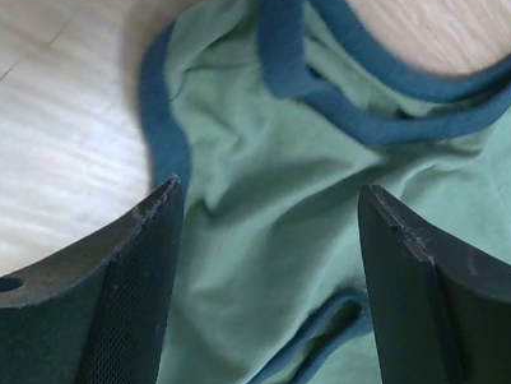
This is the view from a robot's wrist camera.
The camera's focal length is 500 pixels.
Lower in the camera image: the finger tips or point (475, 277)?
Point (475, 277)
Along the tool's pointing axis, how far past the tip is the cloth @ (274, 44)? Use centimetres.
Roughly 5.1 centimetres
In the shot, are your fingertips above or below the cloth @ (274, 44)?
Below
